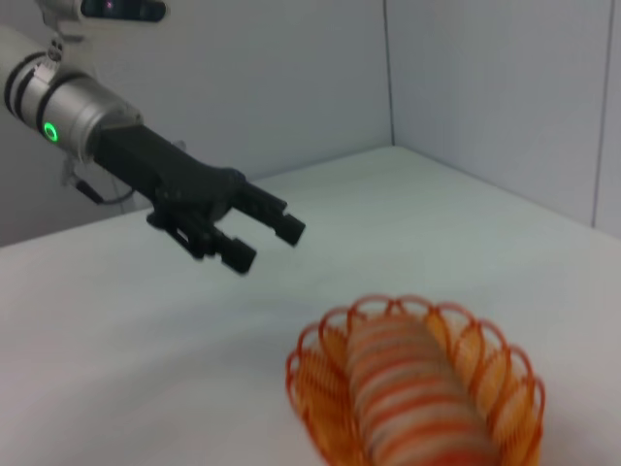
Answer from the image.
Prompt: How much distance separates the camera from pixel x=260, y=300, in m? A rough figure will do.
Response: 0.53 meters

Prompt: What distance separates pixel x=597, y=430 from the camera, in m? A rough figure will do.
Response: 0.35 meters

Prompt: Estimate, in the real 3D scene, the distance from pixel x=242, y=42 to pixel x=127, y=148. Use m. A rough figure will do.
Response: 0.41 meters

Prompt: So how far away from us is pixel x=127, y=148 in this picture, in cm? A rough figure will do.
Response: 38 centimeters

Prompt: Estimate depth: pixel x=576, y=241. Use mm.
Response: 552 millimeters

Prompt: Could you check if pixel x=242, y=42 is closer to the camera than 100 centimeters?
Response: yes

